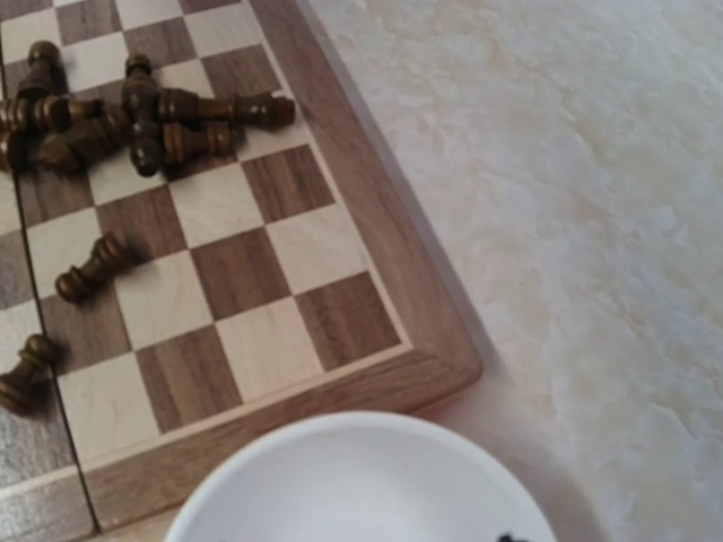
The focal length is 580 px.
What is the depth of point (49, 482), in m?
0.169
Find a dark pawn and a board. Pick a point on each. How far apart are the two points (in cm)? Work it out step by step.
Dark pawn: pixel (111, 259), depth ~ 19.1 cm
Board: pixel (285, 298), depth ~ 20.6 cm
Offset across the image ~ 6.1 cm
Depth offset = 20.6 - 19.1 = 1.5 cm
Total distance = sqrt(offset across the image**2 + depth offset**2) = sqrt(6.1**2 + 1.5**2) = 6.3 cm
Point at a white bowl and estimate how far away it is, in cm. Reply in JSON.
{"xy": [355, 477], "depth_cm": 17.1}
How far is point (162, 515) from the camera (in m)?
0.172
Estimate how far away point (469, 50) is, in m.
0.305
